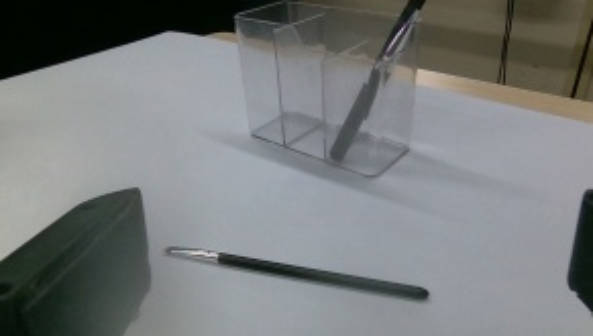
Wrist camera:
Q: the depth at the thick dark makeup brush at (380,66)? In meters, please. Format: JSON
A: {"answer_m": 0.268}
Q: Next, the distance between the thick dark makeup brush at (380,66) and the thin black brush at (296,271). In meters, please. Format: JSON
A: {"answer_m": 0.132}
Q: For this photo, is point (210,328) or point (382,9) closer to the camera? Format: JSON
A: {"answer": "point (210,328)"}
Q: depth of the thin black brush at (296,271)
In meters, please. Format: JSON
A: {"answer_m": 0.237}
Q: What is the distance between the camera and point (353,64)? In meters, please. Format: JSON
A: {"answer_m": 0.275}
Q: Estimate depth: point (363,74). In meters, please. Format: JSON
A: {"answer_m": 0.275}
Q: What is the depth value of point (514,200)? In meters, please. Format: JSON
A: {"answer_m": 0.278}
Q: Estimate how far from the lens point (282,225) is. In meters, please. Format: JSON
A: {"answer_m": 0.276}
